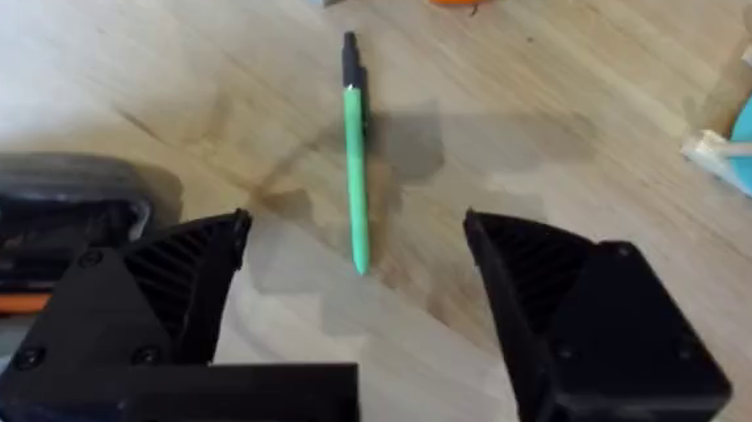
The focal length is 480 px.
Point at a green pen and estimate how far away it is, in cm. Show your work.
Location: (353, 72)
Endpoints: (352, 33), (359, 273)
Size in pixels = √((359 - 352)² + (273 - 33)²) = 240 px
Physical size ≈ 15.1 cm
Depth = focal length × physical size / size in pixels = 480 × 15.1 / 240 = 30.2 cm
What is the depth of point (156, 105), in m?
0.303
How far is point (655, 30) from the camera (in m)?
0.311
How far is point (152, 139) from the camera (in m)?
0.304
